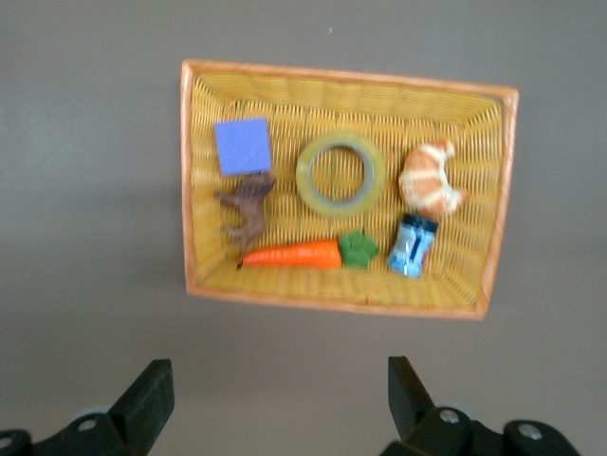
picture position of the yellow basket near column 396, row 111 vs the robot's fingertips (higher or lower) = higher
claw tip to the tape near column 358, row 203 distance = 0.33 m
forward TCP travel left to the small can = 0.31 m
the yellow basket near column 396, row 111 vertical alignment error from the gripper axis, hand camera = 0.17 m up
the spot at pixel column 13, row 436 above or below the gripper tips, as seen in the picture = below
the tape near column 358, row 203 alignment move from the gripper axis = 0.08 m right, 0.06 m up
